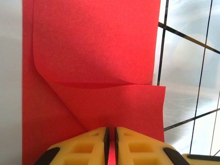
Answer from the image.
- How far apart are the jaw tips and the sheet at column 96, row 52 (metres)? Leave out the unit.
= 0.055
